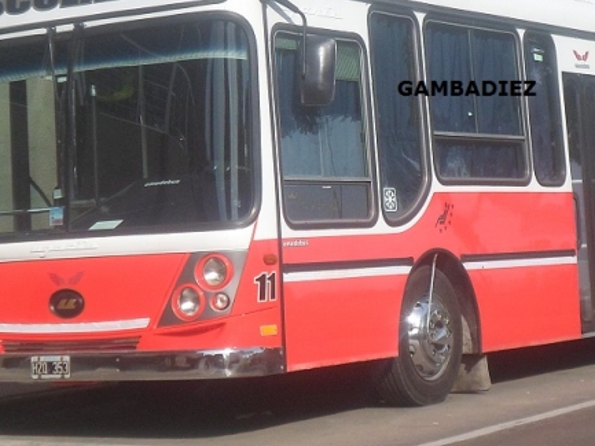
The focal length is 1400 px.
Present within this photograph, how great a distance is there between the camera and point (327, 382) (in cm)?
1172

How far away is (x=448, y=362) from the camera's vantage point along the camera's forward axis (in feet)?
33.1

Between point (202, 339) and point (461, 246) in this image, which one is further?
point (461, 246)

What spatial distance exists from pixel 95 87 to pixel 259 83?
115 centimetres

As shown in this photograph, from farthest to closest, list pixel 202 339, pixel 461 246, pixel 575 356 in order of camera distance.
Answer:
pixel 575 356 → pixel 461 246 → pixel 202 339

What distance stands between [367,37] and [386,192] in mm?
1070

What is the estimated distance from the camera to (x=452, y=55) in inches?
407

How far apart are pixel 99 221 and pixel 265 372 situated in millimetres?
1435

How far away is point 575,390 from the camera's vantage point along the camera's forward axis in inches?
423

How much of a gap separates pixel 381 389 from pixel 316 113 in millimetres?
2093

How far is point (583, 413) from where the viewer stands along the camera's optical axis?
9.26m

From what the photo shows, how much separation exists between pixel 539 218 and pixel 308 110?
2908mm

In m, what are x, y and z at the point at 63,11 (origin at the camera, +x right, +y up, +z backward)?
(-1.51, 1.37, -9.12)

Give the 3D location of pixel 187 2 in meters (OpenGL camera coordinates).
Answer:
(-0.68, 1.36, -8.61)

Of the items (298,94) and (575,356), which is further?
(575,356)

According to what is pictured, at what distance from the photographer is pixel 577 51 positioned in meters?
11.8

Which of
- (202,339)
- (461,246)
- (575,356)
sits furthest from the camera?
(575,356)

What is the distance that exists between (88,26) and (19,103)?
0.78m

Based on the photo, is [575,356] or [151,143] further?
[575,356]

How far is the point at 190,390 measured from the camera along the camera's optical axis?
11.4m

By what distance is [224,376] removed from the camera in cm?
831

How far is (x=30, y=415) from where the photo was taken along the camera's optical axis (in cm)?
1057

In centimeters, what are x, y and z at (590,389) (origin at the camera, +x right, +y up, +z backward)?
(226, -129, -1079)
